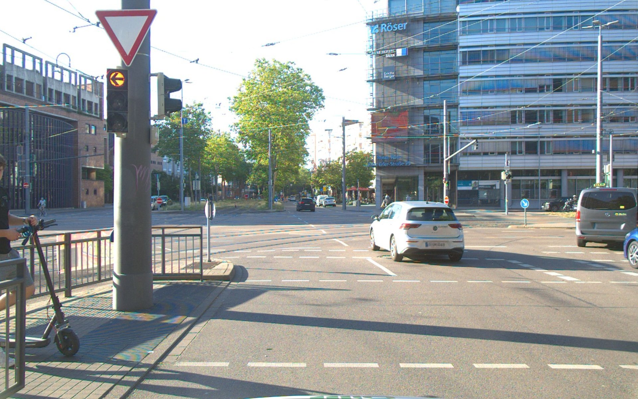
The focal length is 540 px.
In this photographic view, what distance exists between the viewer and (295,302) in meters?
7.97

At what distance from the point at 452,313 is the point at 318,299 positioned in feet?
6.70

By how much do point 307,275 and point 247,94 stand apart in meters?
58.2

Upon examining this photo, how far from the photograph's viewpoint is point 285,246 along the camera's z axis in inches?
685

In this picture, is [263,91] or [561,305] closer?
[561,305]

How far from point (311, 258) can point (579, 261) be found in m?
6.64

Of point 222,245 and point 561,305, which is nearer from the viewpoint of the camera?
point 561,305

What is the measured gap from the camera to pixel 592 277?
10.8m

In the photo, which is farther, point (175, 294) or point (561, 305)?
point (175, 294)

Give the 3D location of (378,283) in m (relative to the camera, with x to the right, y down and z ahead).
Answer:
(1.00, 1.51, 9.79)

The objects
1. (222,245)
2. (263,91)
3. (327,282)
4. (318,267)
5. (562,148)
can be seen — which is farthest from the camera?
(263,91)

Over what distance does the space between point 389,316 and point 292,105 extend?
209ft

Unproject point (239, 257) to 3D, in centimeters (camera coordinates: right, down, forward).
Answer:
(-223, 152, 1404)

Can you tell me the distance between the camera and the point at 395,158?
6256 cm

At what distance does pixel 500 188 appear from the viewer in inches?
2432

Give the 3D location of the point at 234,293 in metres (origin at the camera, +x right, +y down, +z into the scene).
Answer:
(-1.47, 1.51, 8.78)

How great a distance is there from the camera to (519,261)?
13.4 meters

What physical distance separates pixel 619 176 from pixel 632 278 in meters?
55.3

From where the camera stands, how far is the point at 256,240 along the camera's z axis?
20.0 meters

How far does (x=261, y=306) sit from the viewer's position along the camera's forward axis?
301 inches

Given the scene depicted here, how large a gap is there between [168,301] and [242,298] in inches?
44.3

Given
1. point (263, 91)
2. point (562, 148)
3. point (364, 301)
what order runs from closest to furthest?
point (364, 301) → point (562, 148) → point (263, 91)

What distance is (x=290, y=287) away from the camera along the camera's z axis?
30.9ft
